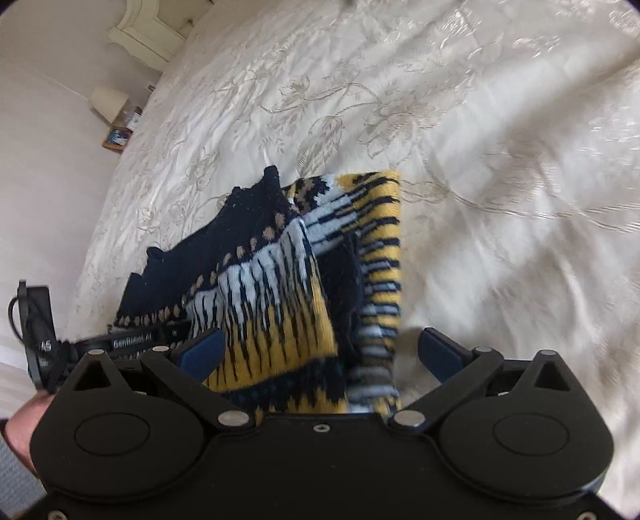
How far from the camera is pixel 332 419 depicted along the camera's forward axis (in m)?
0.06

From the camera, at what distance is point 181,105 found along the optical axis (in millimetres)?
606

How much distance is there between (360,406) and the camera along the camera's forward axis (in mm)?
126

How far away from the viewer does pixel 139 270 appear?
1.232 ft

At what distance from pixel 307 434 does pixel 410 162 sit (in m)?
0.16

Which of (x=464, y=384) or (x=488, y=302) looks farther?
(x=488, y=302)

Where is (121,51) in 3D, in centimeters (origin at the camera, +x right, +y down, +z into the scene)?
(-113.6, -119.0, 104.3)

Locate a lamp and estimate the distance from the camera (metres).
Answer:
(109, 102), 1.185 metres

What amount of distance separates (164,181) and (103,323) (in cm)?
28.8

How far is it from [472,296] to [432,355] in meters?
0.04

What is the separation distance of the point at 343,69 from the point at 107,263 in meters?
0.59

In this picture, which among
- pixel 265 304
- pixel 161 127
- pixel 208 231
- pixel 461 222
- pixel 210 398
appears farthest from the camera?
pixel 161 127

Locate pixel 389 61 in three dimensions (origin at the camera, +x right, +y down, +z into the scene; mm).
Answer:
(56, -174, 209)

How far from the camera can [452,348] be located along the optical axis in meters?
0.10

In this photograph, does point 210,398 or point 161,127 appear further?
point 161,127

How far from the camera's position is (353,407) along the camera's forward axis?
0.416 feet

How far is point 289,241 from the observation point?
0.615 ft

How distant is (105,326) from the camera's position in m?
0.42
